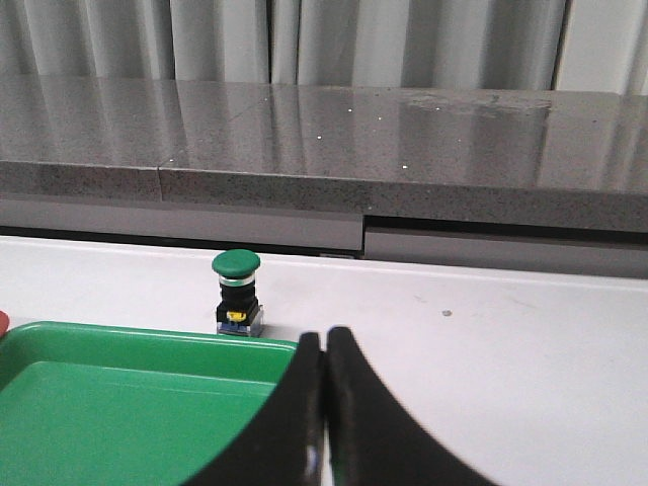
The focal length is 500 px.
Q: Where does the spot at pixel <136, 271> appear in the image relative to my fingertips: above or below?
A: In the image, the spot at pixel <136, 271> is above the fingertips.
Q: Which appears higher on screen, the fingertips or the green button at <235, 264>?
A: In the image, the green button at <235, 264> appears higher than the fingertips.
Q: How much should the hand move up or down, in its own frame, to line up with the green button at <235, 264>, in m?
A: It's 0.091 m down in the gripper's frame.
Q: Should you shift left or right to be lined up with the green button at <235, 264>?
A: The green button at <235, 264>? left.
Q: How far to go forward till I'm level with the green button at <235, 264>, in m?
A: Approx. 0.258 m.
